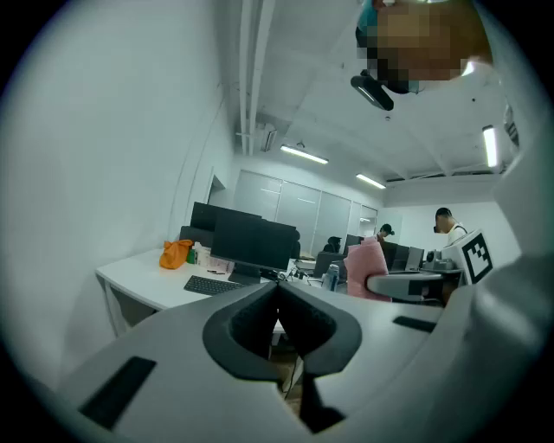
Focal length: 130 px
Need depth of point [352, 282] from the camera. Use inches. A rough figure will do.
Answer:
7 inches
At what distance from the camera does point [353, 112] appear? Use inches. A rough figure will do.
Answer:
78 inches
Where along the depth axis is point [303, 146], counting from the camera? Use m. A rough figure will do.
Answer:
2.57 metres
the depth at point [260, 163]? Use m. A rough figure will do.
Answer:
3.36 metres
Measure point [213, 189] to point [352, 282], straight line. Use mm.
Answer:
3505 millimetres
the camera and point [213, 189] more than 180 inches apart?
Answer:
no
